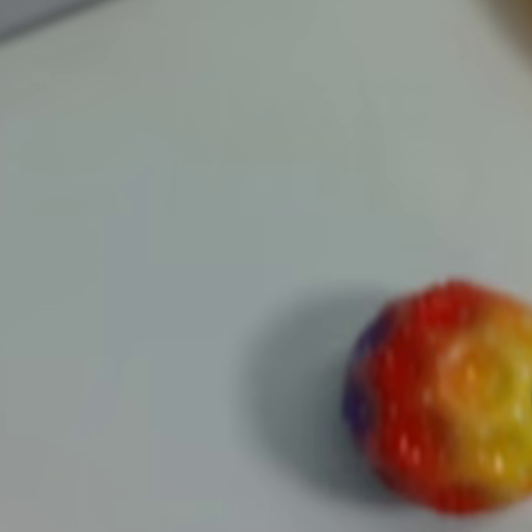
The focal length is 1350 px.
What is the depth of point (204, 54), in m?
0.458
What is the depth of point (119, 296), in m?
0.419
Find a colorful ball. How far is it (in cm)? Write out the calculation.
Location: (459, 399)
Opposite edges: (425, 288), (498, 507)
Span in the image = sqrt((498 - 425)**2 + (507 - 288)**2) = 231 px
Actual span ~ 6.4 cm
Depth = focal length * actual span / span in the image = 1350 * 6.4 / 231 = 37.4 cm
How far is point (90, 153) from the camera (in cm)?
43.7
